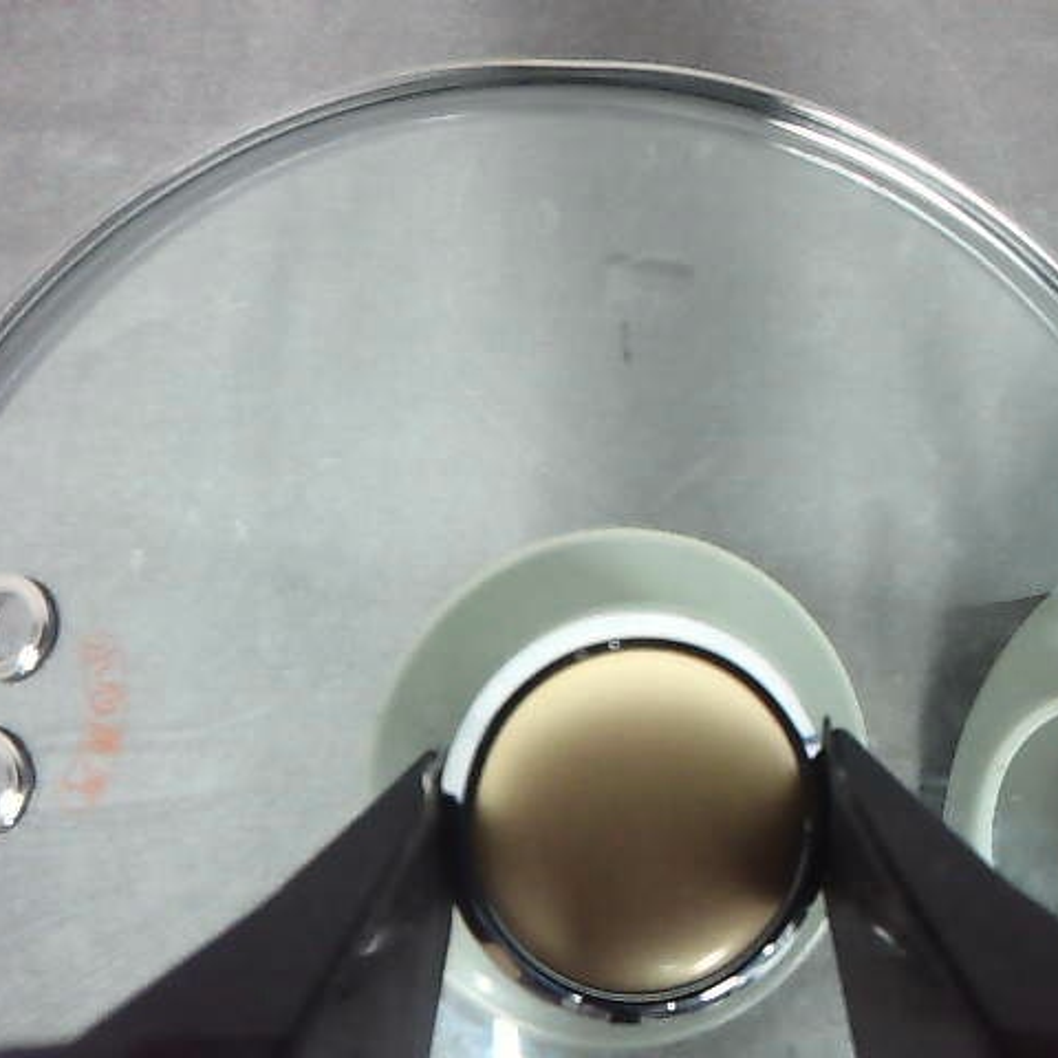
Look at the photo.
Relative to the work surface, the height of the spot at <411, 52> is 0.0 inches.
